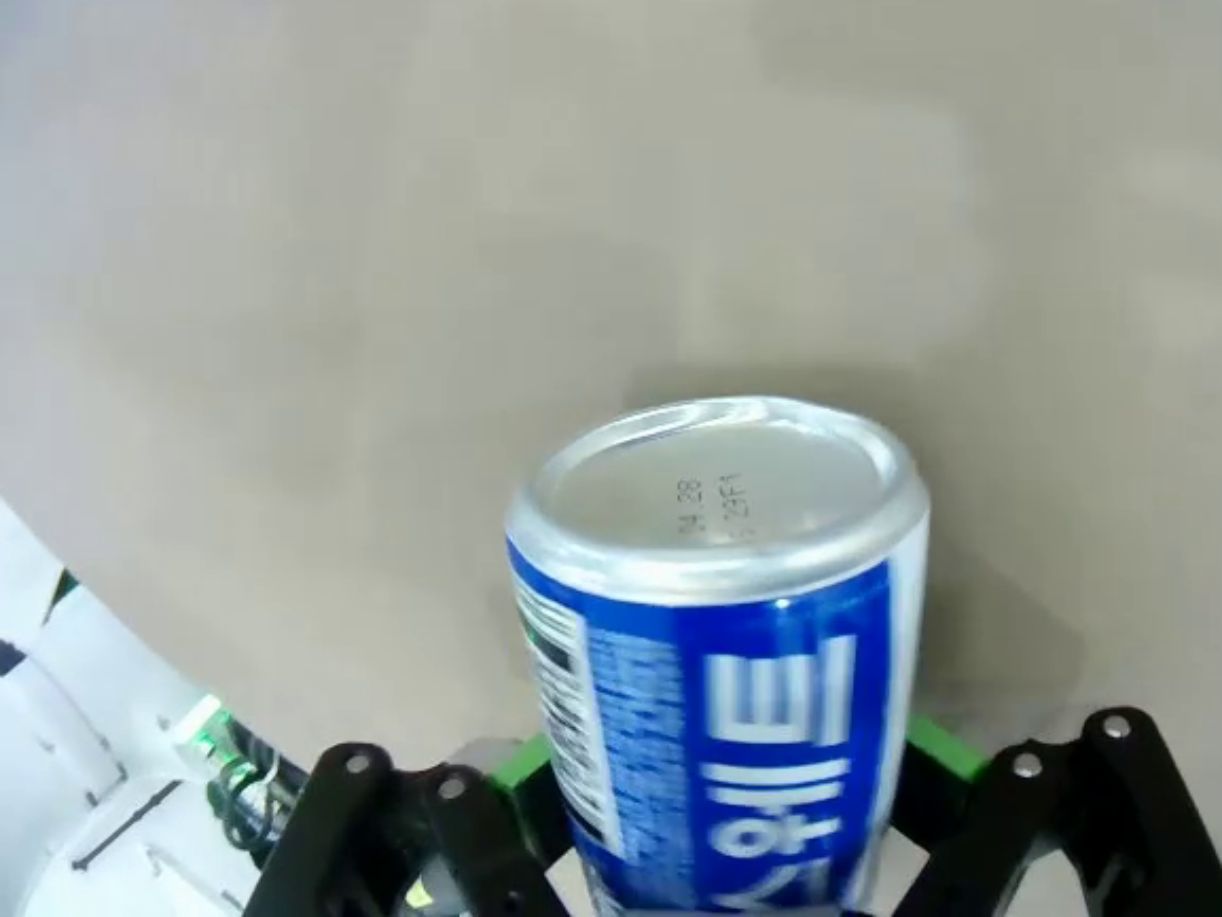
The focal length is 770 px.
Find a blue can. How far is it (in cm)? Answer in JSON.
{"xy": [716, 555], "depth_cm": 7.3}
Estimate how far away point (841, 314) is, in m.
0.097
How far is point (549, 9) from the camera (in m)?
0.092
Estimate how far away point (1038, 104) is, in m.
0.078
